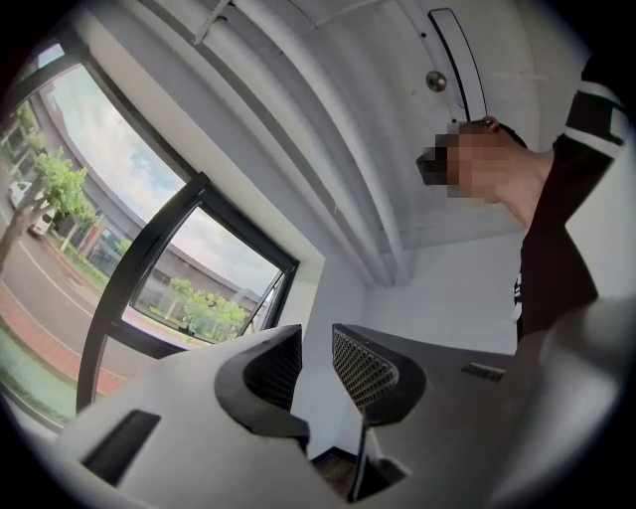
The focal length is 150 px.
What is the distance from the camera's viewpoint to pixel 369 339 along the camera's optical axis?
0.074 meters

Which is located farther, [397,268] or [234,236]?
[397,268]

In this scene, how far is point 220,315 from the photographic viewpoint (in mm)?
935

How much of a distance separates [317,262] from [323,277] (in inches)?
5.38

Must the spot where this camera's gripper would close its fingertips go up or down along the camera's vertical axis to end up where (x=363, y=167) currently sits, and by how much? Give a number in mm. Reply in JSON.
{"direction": "up", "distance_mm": 510}

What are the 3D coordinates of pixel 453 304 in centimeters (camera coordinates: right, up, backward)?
(143.1, -53.7, -121.0)

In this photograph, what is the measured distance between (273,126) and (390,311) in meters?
1.942

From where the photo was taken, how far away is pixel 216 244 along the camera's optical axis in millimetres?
895

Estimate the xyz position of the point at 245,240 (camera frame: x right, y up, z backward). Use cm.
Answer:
(-47.4, 9.1, -94.1)

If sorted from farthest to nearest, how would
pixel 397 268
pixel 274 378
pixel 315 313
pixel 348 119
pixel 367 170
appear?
1. pixel 397 268
2. pixel 315 313
3. pixel 367 170
4. pixel 348 119
5. pixel 274 378

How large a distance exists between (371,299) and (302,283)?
1091 millimetres

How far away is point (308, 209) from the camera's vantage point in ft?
3.371

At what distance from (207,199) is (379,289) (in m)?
1.925

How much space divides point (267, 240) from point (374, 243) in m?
0.832

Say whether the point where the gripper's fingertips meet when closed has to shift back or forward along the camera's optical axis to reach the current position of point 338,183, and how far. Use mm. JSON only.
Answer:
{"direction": "forward", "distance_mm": 703}

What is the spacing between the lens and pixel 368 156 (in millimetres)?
668

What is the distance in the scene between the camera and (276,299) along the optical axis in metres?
1.057

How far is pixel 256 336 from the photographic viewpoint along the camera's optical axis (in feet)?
0.252

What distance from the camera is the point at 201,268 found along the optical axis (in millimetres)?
858

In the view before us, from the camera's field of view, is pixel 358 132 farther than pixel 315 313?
No

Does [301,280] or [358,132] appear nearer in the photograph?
[358,132]

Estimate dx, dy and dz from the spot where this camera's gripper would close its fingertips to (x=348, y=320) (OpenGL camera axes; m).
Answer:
(0.274, -0.558, -1.176)

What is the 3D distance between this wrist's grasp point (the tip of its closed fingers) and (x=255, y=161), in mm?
876

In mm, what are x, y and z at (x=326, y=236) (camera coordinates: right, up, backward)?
(72, 139, -1171)

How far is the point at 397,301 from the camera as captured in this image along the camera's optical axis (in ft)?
5.165

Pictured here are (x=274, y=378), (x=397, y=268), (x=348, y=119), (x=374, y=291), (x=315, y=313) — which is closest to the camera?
(x=274, y=378)

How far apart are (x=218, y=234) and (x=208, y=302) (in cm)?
48.2
